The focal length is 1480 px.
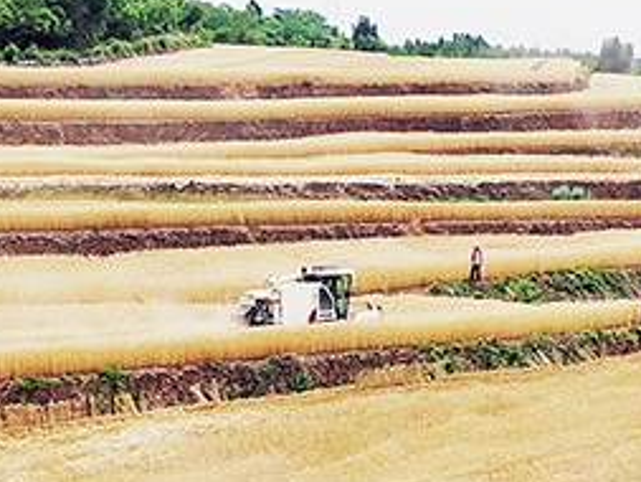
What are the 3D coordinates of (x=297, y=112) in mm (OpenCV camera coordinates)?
(-987, -5490, 63808)

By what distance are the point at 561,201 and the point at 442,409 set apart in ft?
70.1

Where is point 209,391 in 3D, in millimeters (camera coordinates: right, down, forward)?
(-2418, 3269, 32076)

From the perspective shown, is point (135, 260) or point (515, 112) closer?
point (135, 260)

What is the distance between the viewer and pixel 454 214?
162 feet

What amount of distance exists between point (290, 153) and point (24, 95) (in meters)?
13.1

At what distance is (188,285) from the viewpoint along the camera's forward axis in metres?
38.4

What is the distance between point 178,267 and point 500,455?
14.3 metres

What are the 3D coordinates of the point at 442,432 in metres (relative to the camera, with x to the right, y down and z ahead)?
(2.52, 3.97, 30.85)

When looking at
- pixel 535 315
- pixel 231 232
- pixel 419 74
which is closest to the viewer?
pixel 535 315

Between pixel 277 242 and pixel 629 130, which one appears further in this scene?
pixel 629 130

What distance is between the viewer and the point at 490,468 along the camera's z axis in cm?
2859

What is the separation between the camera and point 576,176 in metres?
55.3

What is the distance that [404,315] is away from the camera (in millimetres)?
37064

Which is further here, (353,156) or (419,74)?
(419,74)

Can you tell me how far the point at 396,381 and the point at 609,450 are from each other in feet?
18.9

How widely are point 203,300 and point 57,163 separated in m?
14.2

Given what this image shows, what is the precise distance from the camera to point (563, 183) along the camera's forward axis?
54282mm

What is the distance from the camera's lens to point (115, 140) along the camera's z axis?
58.5 m

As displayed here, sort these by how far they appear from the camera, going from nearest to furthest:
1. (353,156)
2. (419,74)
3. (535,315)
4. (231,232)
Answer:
1. (535,315)
2. (231,232)
3. (353,156)
4. (419,74)

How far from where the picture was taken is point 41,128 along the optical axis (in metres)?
58.1

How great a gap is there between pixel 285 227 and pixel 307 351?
40.7ft

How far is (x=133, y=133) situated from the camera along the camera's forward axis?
59.5 metres
